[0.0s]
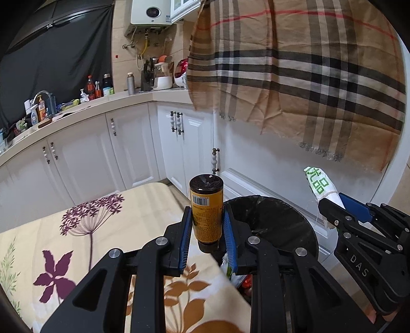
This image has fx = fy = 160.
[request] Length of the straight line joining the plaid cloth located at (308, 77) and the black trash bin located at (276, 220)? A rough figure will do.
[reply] 361 millimetres.
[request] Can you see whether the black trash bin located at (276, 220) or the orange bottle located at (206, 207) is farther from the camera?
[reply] The black trash bin.
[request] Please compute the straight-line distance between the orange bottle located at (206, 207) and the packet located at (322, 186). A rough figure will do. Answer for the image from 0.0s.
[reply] 136 millimetres.
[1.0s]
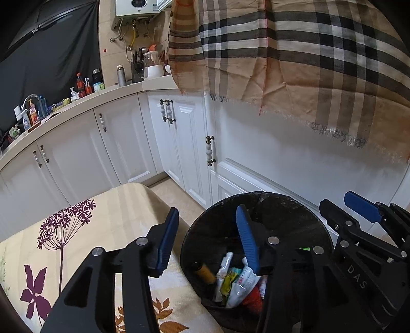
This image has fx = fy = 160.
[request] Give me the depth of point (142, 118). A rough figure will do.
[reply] 918 millimetres.
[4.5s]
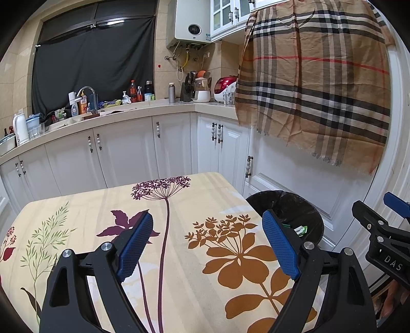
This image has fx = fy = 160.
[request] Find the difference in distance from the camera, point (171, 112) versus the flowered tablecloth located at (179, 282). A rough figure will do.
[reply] 865 millimetres.
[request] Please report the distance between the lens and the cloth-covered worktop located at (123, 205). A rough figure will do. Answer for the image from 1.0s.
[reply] 222 millimetres.
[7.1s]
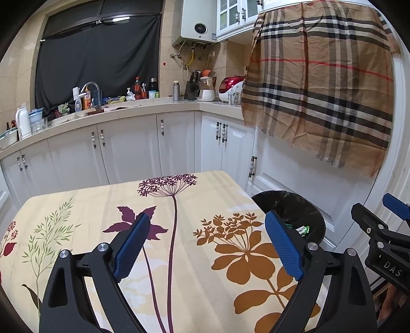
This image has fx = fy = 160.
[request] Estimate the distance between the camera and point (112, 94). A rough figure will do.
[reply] 1237 millimetres.
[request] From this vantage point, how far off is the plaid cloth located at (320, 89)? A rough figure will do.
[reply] 342 millimetres.
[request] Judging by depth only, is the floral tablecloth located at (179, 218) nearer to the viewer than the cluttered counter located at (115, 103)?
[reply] Yes.
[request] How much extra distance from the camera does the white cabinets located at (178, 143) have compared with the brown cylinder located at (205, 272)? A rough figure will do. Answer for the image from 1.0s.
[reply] 534 millimetres.
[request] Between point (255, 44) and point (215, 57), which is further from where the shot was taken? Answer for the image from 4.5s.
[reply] Point (215, 57).
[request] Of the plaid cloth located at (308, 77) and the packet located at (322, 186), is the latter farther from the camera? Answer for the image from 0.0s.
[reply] No.
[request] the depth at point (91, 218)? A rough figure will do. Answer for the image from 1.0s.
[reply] 198 millimetres.
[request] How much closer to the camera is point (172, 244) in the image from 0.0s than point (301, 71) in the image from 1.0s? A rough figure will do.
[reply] 103 millimetres.
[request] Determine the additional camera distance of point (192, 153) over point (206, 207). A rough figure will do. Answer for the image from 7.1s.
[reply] 965 millimetres.
